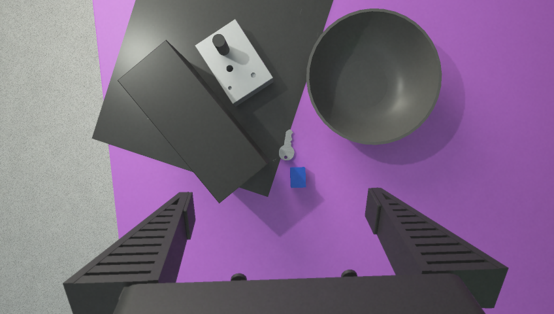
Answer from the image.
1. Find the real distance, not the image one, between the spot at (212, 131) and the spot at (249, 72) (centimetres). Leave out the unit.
10
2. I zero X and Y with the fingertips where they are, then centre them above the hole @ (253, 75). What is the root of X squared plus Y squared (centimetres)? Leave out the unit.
11
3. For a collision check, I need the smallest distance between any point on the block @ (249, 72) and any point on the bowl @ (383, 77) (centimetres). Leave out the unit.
4
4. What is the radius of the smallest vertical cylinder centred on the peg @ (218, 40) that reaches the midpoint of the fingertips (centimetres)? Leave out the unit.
15
